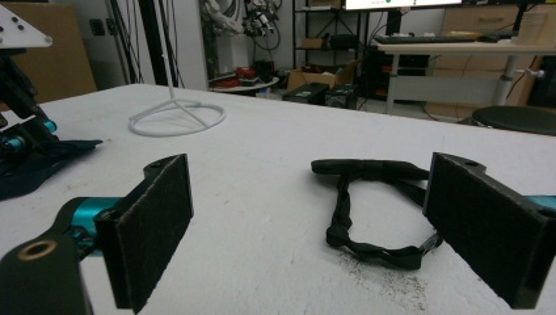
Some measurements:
> So is the spot at (223, 124) further from the camera than 0.6 metres, would you say? (Y/N)
N
> Judging from the image, how far is the spot at (126, 121) from the spot at (373, 33)? Report lengths in metres. Reply in plain English.
Looks like 2.97 metres.
> How far is the spot at (373, 33) from me, looking through this camera? Report lengths in metres. Reply in plain English.
The camera is 2.87 metres from the spot at (373, 33).
> Report the depth value at the spot at (268, 79). Report lengths in metres. Reply in plain English.
Around 3.16 metres.
